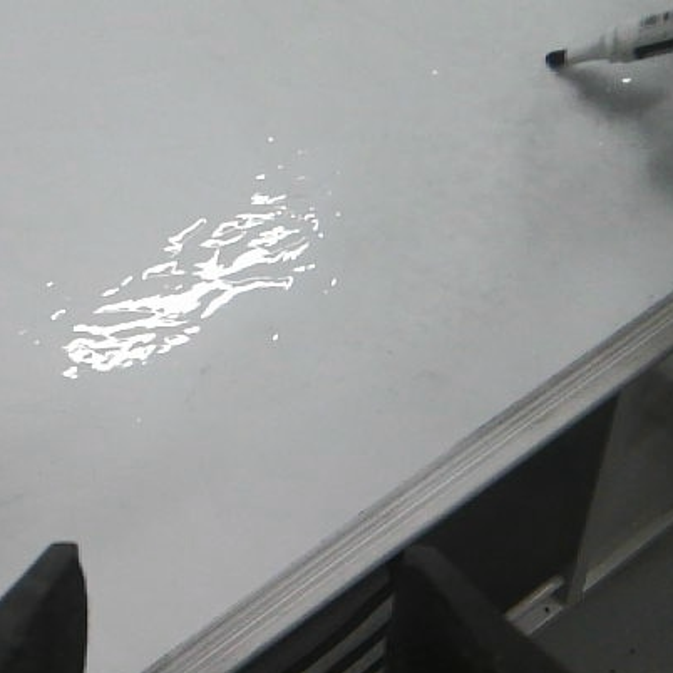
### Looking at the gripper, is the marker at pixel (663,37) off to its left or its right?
Right

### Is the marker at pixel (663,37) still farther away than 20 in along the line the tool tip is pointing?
No

